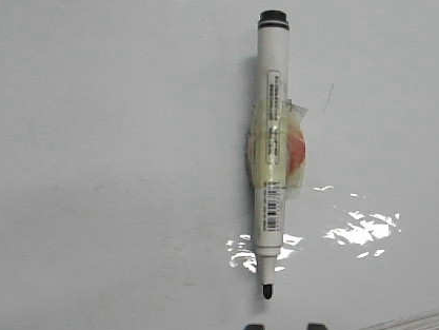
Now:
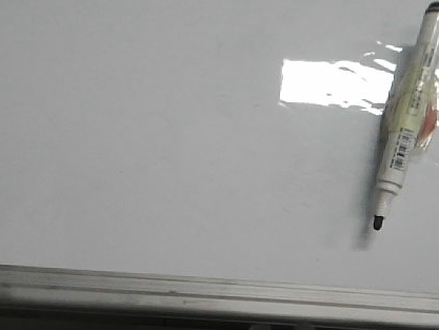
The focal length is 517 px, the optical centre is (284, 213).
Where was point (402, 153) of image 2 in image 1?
[273, 211]
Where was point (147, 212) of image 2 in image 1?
out of view
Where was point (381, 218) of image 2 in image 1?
[270, 286]
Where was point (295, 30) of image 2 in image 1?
[115, 80]
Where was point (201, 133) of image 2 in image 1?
[45, 242]
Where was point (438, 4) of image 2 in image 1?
[272, 15]
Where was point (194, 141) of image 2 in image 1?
[39, 254]
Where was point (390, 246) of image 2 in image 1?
[289, 298]
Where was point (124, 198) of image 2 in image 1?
out of view
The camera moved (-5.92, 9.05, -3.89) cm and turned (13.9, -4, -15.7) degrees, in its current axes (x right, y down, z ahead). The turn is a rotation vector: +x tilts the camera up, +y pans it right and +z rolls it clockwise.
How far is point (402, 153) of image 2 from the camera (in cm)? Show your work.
In image 1: (273, 211)
Lens distortion: small
Without the rotation = (273, 211) rotated by (-13.9, 4, 15.7) degrees = (293, 339)
Disparity in y = 339 - 153 = 186 px
Pixels from centre = 339 - 213 = 126 px
Depth = (focal length * move down - pixels from centre * move ahead) / disparity = (517 * 9.05 - 126 * (-3.89)) / 186 = (4678.85 - (-490.14)) / 186 = 5168.99 / 186 = 27.8 cm
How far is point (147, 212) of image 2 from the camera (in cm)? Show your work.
In image 1: out of view, so can't triangulate
Depth by eye ≈ 27.9 cm
